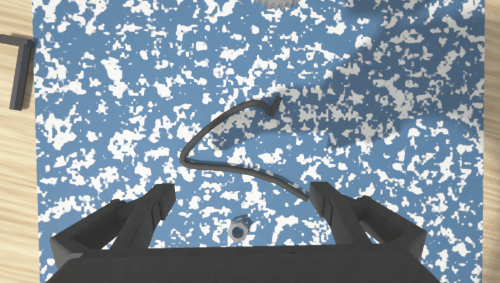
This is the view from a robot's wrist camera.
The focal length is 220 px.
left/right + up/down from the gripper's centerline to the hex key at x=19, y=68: 185 millimetres to the left and 81 millimetres up
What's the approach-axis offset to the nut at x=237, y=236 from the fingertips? 38 millimetres
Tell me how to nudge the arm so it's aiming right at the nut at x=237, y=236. 5 millimetres to the left and 63 millimetres down
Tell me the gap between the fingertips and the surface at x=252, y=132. 69 millimetres
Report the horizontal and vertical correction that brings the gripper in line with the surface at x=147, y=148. 85 millimetres to the left and 12 millimetres up
